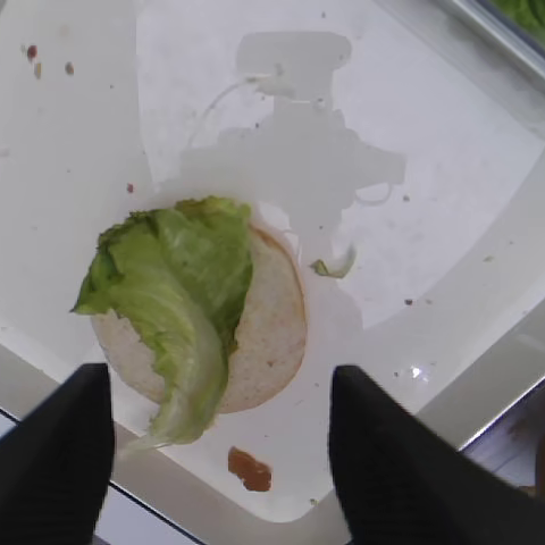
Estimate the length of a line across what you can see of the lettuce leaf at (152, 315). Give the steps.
Actual size ≈ 6.0 cm
Edges: (78, 298), (234, 334)
Size in the image = √((234 − 78)² + (334 − 298)²) = 160 px
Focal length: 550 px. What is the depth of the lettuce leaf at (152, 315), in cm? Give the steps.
Distance from the camera = focal length × actual size ÷ size in the image = 550 × 6.0 ÷ 160 = 20.6 cm
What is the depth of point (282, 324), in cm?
22.4
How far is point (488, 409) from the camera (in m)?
0.219
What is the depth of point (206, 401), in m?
0.218
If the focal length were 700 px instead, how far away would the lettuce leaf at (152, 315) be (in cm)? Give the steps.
Distance from the camera = focal length × actual size ÷ size in the image = 700 × 6.0 ÷ 160 = 26.2 cm
